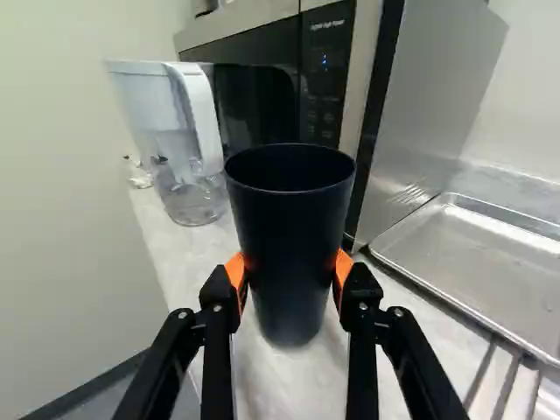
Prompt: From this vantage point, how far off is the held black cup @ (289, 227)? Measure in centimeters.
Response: 11

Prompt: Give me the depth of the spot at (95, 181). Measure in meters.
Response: 0.61

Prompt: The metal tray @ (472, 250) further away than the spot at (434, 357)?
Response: Yes.

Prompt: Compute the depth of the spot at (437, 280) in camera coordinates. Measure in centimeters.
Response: 29

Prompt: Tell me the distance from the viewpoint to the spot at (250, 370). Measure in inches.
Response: 8

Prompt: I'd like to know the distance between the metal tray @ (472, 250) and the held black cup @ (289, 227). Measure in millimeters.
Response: 388

